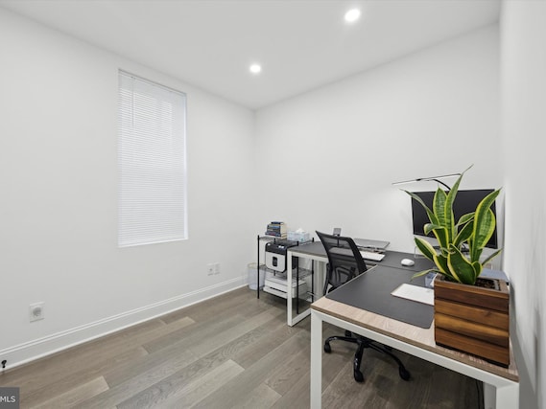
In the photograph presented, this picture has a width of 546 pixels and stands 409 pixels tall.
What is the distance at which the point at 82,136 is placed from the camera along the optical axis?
2.15m

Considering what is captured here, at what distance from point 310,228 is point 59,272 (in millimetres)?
2806

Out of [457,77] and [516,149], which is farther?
[457,77]

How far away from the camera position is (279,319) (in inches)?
105

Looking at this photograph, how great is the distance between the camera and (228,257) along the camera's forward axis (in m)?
3.51

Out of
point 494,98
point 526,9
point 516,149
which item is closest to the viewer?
point 526,9

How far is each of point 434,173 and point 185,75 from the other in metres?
2.99

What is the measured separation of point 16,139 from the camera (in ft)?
5.91

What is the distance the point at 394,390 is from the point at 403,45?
3.00m

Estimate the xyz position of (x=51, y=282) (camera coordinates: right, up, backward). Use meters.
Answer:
(-1.98, -0.69, -1.97)

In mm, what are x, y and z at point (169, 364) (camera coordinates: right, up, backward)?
(-864, -1325, -1888)

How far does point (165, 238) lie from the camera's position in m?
2.83

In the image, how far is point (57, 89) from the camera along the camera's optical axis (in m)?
2.01

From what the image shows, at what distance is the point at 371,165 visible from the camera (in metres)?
2.78

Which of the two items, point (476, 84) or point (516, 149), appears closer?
point (516, 149)

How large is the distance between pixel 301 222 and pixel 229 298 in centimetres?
147

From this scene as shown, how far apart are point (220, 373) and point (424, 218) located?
2169 millimetres

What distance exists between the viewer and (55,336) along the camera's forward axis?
1972 mm

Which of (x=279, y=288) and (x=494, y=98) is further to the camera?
(x=279, y=288)

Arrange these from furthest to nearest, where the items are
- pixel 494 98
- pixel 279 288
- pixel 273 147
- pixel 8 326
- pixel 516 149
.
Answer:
1. pixel 273 147
2. pixel 279 288
3. pixel 494 98
4. pixel 8 326
5. pixel 516 149

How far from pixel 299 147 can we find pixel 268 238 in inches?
55.1

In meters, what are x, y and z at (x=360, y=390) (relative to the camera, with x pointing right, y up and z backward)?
(0.61, -1.31, -1.68)

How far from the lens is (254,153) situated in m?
3.97
